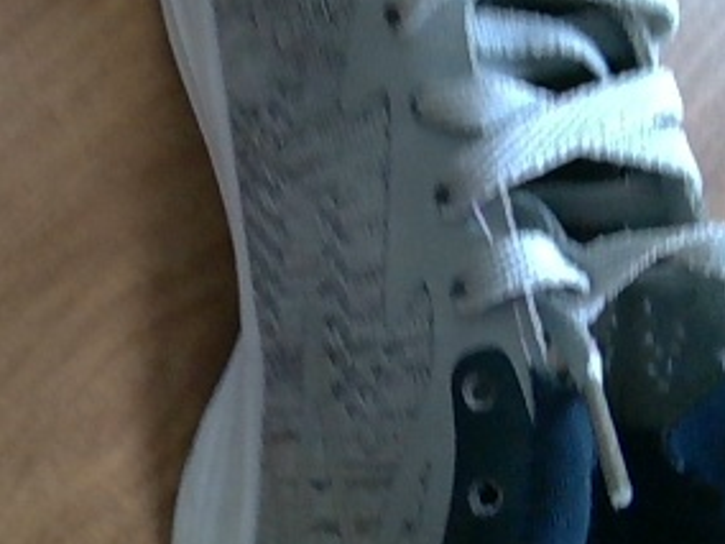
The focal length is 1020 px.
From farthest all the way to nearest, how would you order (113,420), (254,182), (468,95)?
(113,420), (254,182), (468,95)

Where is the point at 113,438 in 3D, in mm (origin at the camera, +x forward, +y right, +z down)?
(229, -57, 38)

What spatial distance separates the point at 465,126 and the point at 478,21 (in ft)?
0.058

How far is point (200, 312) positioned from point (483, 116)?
103mm

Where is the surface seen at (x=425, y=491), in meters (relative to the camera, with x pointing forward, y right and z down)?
(0.150, 0.009, 0.032)

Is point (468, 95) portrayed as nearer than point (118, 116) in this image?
Yes

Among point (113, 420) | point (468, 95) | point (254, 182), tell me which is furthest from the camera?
point (113, 420)

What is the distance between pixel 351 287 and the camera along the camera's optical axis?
0.532ft

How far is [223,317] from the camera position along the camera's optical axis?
9.12 inches

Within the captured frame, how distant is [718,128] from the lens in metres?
0.264

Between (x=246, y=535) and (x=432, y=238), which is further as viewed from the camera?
(x=246, y=535)

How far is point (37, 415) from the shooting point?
22.1cm

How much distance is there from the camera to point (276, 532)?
7.22 inches

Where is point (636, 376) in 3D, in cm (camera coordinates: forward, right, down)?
(15.2, 3.9, 1.5)

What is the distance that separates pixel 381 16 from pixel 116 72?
0.078 m

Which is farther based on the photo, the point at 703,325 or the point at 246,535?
the point at 246,535

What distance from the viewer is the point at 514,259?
0.142m

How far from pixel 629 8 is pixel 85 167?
11.3 cm

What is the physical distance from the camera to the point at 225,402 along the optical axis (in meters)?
0.222

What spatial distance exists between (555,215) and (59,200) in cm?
11.1

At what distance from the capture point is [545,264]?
14.2 cm

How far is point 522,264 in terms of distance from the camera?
142 millimetres
